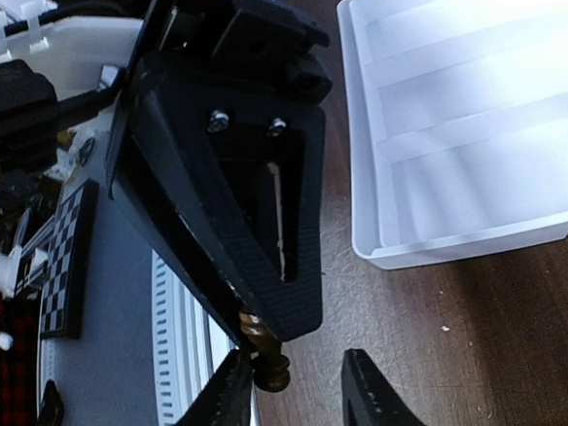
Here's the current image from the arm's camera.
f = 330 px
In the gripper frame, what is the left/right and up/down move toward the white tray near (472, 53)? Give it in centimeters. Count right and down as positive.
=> [15.0, -9.8]
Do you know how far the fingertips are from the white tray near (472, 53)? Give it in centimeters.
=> 26.8
